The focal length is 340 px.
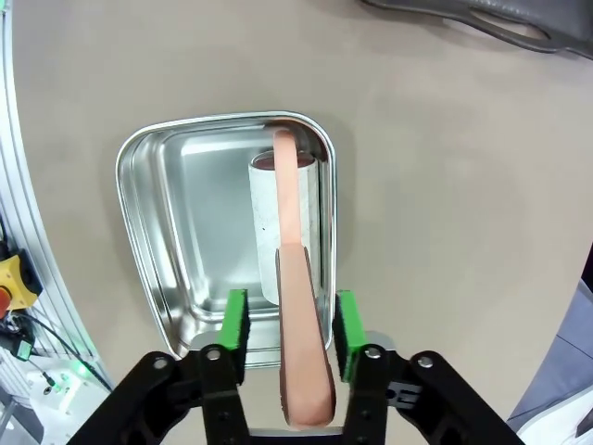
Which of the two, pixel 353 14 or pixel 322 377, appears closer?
pixel 322 377

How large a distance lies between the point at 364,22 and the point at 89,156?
0.226 meters

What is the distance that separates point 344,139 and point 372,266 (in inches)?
4.40

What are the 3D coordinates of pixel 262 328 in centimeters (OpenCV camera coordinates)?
(-3.0, 8.4, 27.4)

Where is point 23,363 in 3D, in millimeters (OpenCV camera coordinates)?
(-574, 283, 491)

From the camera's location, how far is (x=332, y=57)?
20.9 cm

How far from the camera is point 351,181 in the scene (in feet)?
0.816

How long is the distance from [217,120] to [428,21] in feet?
0.558

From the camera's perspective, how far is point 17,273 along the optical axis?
37.1 cm

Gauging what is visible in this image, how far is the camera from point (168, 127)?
0.168 metres

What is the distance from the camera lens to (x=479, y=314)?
322 millimetres

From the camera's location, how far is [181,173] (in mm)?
234

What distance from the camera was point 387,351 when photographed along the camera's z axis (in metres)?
0.103

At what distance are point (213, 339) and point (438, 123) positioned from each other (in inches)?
8.64

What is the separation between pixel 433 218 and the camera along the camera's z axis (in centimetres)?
26.8

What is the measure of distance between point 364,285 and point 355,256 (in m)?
0.032

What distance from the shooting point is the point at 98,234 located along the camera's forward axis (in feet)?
0.816

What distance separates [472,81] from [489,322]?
0.261 m

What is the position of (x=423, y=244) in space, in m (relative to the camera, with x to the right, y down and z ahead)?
(0.110, 0.013, 0.277)

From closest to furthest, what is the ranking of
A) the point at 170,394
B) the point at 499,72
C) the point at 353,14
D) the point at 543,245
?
the point at 170,394, the point at 353,14, the point at 499,72, the point at 543,245

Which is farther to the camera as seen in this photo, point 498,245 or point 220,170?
point 498,245

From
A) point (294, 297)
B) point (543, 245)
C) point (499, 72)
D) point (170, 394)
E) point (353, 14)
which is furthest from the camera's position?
point (543, 245)

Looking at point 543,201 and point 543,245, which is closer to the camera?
point 543,201
